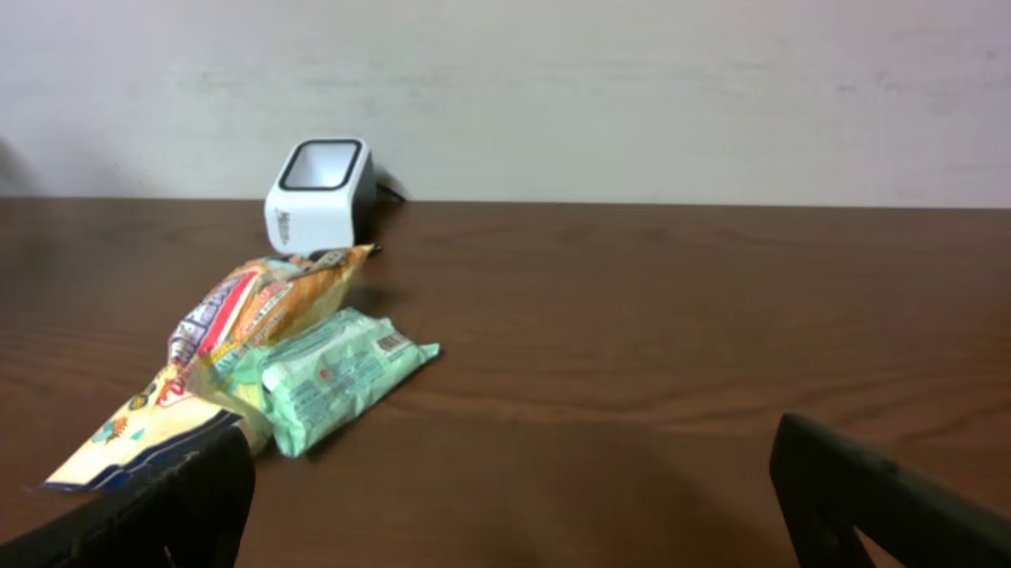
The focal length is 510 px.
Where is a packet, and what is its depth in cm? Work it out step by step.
Position in the image: (332, 369)
Edge pixels: (313, 329), (365, 408)
Span in pixels = sqrt((365 - 313)**2 + (408 - 329)**2) = 95 px
Actual span ~ 6.2 cm
Depth = focal length * actual span / span in pixels = 510 * 6.2 / 95 = 33.3 cm
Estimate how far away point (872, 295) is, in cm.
42.2
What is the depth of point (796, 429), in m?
0.088
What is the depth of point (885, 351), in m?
0.361
